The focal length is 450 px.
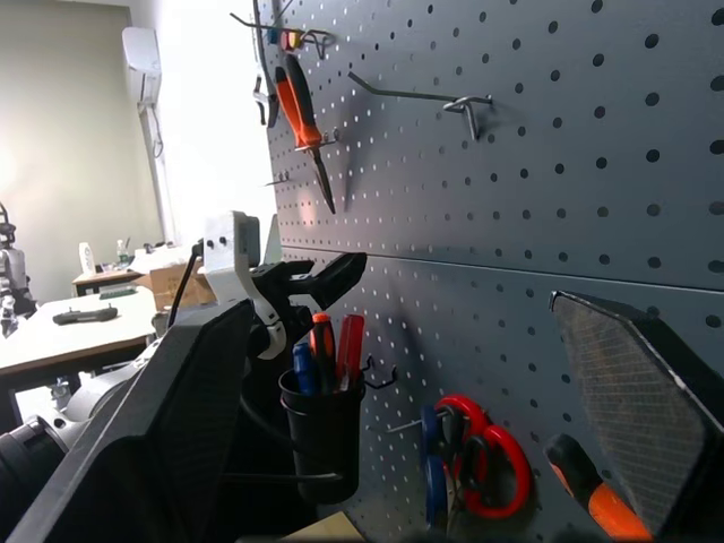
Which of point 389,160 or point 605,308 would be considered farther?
point 389,160

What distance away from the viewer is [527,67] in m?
0.257

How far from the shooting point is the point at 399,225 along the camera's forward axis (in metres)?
0.415

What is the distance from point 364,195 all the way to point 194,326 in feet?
1.280

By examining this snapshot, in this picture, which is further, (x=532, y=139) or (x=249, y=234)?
(x=249, y=234)

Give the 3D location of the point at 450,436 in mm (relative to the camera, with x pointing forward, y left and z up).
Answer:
(334, -71, -123)

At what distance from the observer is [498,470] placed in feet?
1.052

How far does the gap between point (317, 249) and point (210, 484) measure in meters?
0.519

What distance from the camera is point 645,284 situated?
22.1 centimetres

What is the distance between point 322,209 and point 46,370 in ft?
2.856

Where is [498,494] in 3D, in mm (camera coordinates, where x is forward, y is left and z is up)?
(324, -104, -162)

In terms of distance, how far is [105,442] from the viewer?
0.194 feet

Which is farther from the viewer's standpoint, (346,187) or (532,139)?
(346,187)

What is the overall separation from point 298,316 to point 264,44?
0.401m

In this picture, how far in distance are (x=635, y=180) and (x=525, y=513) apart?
0.764 ft

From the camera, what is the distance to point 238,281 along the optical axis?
0.363m

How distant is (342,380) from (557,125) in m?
0.275

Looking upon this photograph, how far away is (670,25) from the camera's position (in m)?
0.190

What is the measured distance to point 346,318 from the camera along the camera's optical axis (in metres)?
0.435

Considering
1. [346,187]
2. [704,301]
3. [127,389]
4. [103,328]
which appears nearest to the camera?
[127,389]

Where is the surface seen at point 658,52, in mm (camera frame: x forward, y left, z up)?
(196, -135, 98)

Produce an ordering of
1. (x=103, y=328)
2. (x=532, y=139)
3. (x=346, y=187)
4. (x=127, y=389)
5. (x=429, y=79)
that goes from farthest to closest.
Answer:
(x=103, y=328)
(x=346, y=187)
(x=429, y=79)
(x=532, y=139)
(x=127, y=389)

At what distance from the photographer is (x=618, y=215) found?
0.746ft
